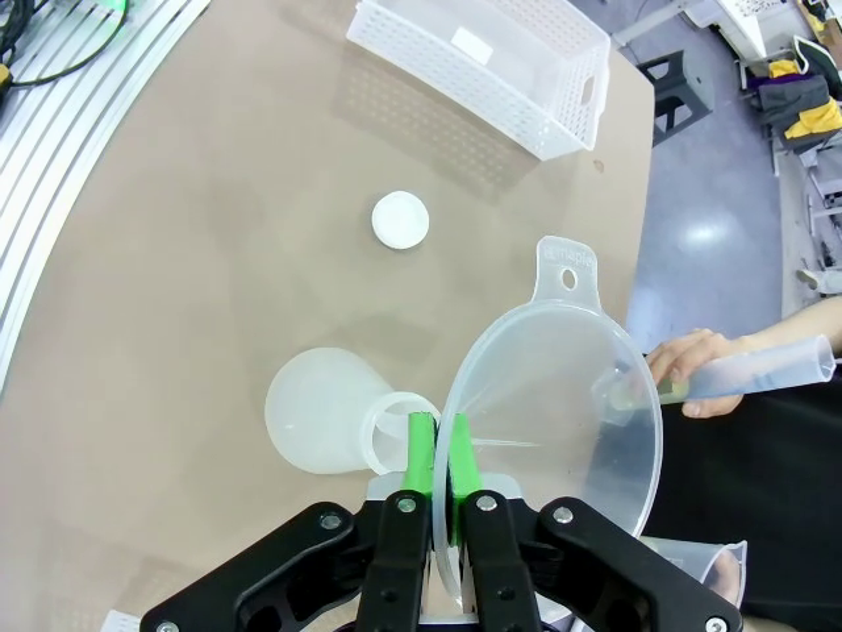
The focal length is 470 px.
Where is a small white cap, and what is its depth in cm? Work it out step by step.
Position in the image: (399, 216)
Opposite edges: (400, 191), (400, 249)
Apparent size = 249 - 191 = 58 px
True size ~ 5.5 cm
Depth = focal length * true size / apparent size = 470 * 5.5 / 58 = 44.6 cm
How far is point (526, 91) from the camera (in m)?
0.532
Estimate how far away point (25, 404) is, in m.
0.275
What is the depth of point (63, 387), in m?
0.293
